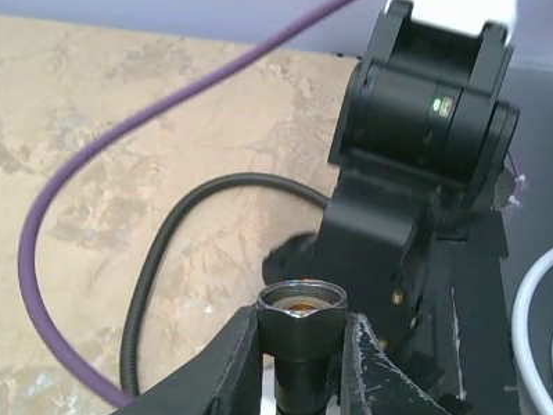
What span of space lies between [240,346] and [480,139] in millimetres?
172

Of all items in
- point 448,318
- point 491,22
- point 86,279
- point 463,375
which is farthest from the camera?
point 86,279

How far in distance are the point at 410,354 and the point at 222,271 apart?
239mm

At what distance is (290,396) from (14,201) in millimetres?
527

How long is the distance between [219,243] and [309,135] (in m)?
0.20

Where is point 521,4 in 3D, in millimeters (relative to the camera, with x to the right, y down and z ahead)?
(345, -285, 738)

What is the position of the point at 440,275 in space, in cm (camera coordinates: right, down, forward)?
(16.1, 6.7, 51.5)

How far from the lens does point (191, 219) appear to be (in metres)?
0.57

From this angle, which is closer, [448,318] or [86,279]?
[448,318]

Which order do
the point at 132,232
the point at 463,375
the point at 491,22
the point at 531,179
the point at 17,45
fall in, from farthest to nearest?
1. the point at 17,45
2. the point at 531,179
3. the point at 132,232
4. the point at 463,375
5. the point at 491,22

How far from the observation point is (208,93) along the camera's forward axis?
2.356 ft

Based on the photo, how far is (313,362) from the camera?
0.425ft

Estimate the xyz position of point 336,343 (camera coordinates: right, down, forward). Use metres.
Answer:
(0.015, 0.033, 0.130)

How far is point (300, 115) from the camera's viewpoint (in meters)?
0.69

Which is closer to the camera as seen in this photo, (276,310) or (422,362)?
(276,310)

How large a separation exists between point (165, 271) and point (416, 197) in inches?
13.23

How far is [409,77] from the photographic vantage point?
9.83 inches

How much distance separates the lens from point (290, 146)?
652 millimetres

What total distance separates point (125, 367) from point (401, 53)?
0.34m

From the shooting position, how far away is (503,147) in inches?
9.91

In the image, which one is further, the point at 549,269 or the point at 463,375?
the point at 549,269

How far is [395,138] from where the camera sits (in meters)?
0.26

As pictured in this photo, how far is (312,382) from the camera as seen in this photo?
13.1 centimetres
